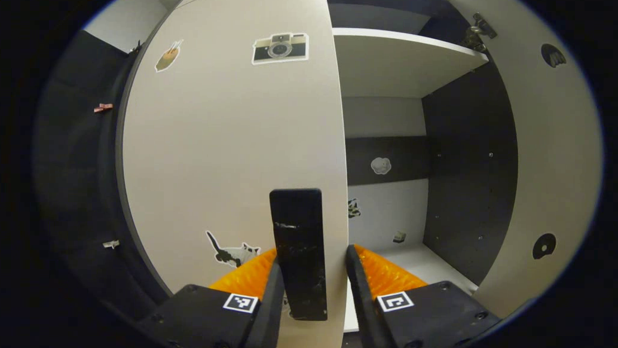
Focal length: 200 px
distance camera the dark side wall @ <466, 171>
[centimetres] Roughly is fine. 27cm.
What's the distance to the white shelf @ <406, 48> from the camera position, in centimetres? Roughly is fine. 18cm.
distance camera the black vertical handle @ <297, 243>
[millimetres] 118mm.
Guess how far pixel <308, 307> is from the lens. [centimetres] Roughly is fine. 12cm.
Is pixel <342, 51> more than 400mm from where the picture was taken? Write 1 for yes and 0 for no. 0
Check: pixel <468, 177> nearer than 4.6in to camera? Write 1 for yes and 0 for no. 0
